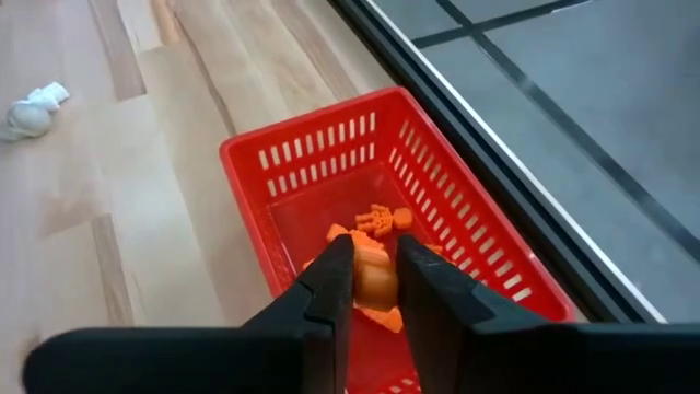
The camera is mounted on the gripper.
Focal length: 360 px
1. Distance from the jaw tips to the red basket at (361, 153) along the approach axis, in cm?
13.6 centimeters
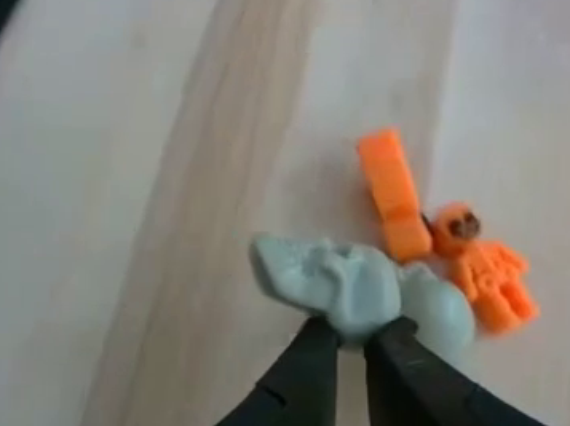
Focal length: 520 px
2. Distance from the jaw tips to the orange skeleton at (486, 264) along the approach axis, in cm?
2.4 centimeters
